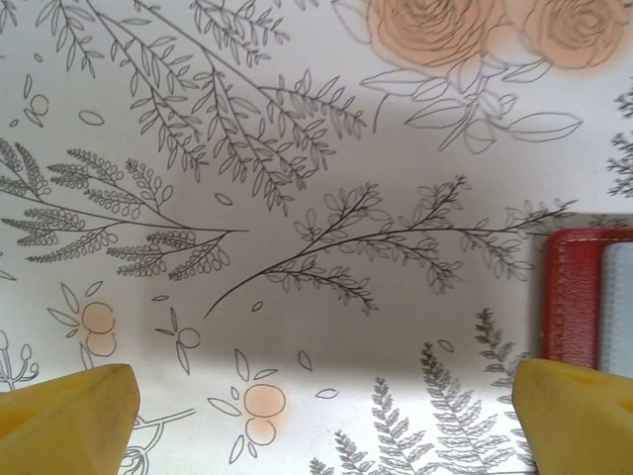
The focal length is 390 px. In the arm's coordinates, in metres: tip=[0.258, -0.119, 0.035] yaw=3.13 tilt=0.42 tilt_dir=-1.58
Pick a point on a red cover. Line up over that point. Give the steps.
Red cover: at (575, 251)
Going straight down, the gripper lands at: (327, 348)
Offset right in the image ≈ 0.073 m
Offset up in the image ≈ 0.029 m
Image right, in the arm's axes = (cos(yaw), sin(yaw)) = (cos(3.13), sin(3.13)) = (-1.000, 0.012)
Image up, in the arm's axes = (-sin(yaw), cos(yaw)) = (-0.012, -1.000)
Move = offset right * image right + offset up * image up = 0.073 * (-1.000, 0.012) + 0.029 * (-0.012, -1.000) = (-0.073, -0.028) m
New position = tip + move = (0.258, -0.119) + (-0.073, -0.028) = (0.185, -0.147) m
Distance to move = sqrt((-0.073)^2 + (-0.028)^2) = 0.078 m
Lined up before moving (within 0.02 m)? 0.078 >= 0.02, so no
